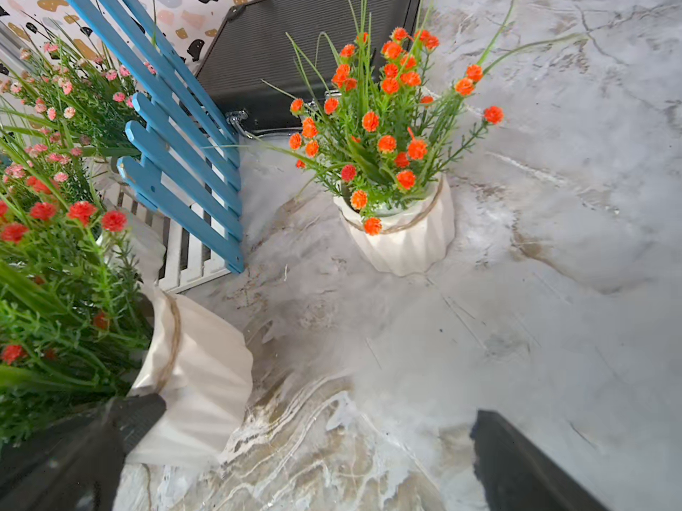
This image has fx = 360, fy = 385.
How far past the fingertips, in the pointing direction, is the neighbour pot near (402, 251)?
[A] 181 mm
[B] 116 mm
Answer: A
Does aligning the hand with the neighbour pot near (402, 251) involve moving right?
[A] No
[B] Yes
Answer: B
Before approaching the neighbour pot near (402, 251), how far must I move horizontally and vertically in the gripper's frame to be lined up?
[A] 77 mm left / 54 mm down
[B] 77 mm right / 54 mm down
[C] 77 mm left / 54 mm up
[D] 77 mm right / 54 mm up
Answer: B
